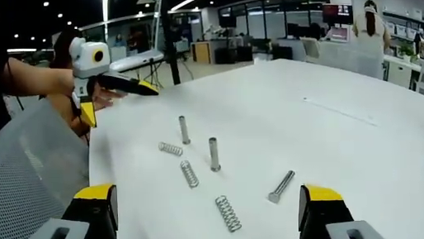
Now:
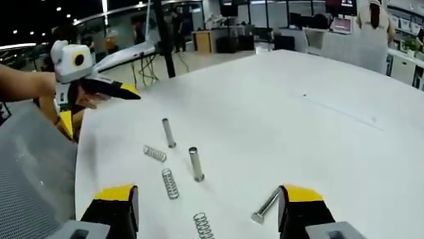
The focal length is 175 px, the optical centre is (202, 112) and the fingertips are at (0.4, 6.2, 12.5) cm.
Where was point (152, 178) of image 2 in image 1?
[170, 170]
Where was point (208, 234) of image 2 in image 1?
[231, 214]
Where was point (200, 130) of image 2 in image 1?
[213, 127]
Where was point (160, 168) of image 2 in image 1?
[178, 161]
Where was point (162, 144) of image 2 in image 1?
[178, 140]
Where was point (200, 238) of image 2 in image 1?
[223, 219]
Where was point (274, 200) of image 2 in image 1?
[288, 181]
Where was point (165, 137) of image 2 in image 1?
[180, 134]
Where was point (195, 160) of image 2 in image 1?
[214, 151]
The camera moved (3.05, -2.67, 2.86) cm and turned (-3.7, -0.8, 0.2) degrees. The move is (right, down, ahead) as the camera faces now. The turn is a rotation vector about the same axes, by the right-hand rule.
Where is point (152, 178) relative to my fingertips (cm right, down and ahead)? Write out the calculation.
Match in image 1: (170, 170)
Lens distortion: too large to triangulate
Depth ≈ 25.9 cm
Right of the camera ≈ -8.1 cm
Down from the camera ≈ 10.5 cm
From the fingertips = (right, down, depth) - fingertips = (-8.1, 10.5, 25.9) - (0.4, 6.2, 12.5) = (-8.5, 4.3, 13.4) cm
Between the fingers? no
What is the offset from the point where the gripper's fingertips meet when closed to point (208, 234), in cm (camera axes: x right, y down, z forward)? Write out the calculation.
Match in image 1: (231, 214)
Lens distortion: too large to triangulate
Depth ≈ 16.7 cm
Right of the camera ≈ 0.6 cm
Down from the camera ≈ 14.0 cm
From the fingertips = (right, down, depth) - fingertips = (0.6, 14.0, 16.7) - (0.4, 6.2, 12.5) = (0.2, 7.8, 4.2) cm
Between the fingers? no
